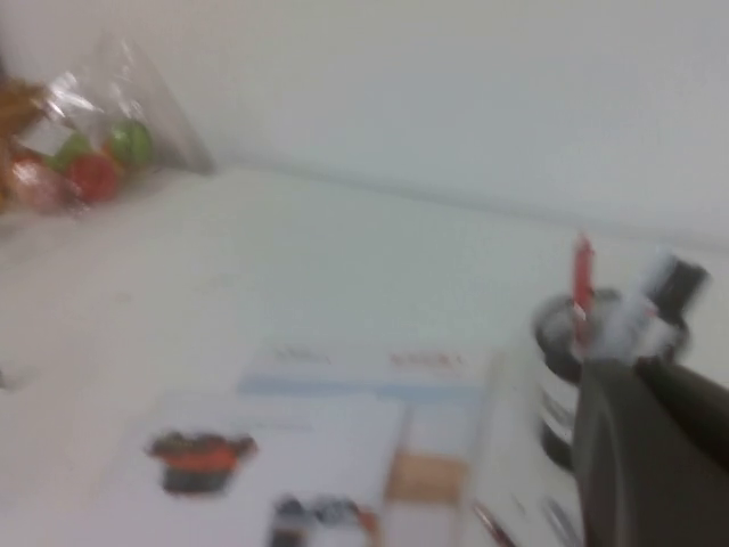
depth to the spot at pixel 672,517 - 2.7 inches
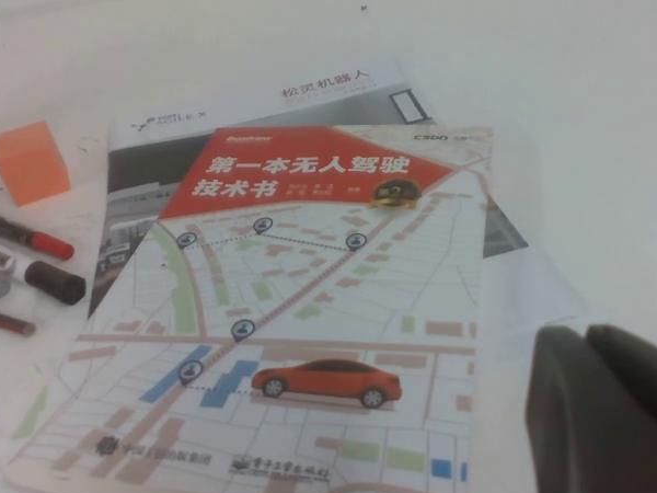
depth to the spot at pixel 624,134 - 15.4 inches
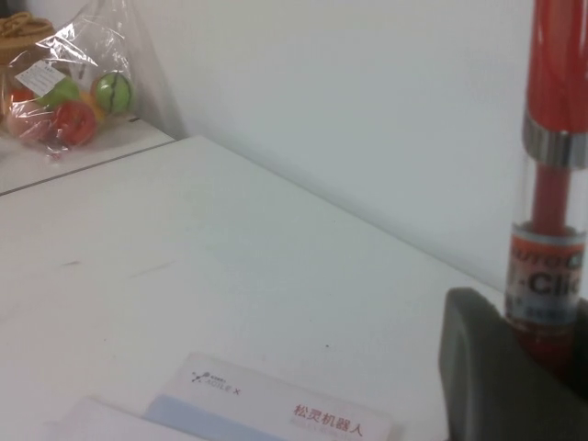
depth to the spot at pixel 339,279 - 23.1 inches
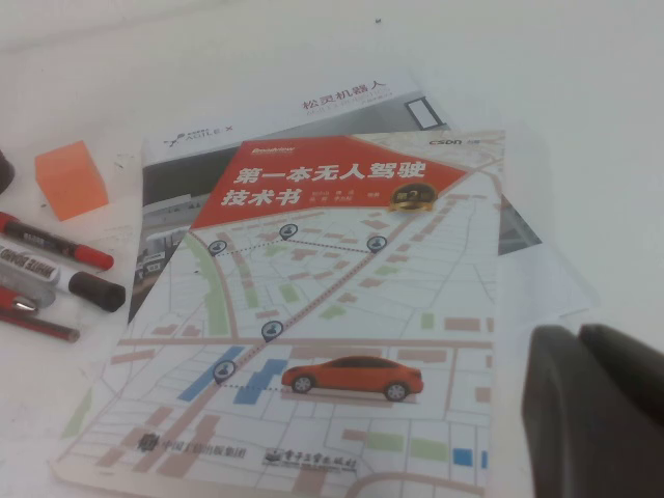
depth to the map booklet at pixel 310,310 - 11.7 inches
